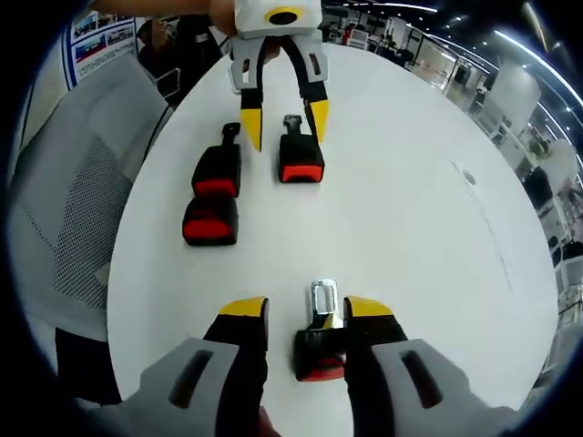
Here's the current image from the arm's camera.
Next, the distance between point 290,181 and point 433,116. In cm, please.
Approx. 59.4 centimeters.

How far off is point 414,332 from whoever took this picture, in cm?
Approx. 14.9 centimeters.

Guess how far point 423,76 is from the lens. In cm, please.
Approx. 199.0 centimeters.

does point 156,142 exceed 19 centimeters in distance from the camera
Yes.

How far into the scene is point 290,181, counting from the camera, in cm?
Approx. 22.6 centimeters.

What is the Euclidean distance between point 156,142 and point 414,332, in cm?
Approx. 46.1 centimeters.

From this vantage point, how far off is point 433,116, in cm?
Approx. 45.8 centimeters.

